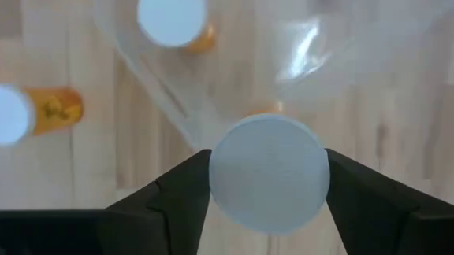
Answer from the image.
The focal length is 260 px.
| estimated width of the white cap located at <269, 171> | 0.04 m |
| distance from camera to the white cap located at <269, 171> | 0.09 m |
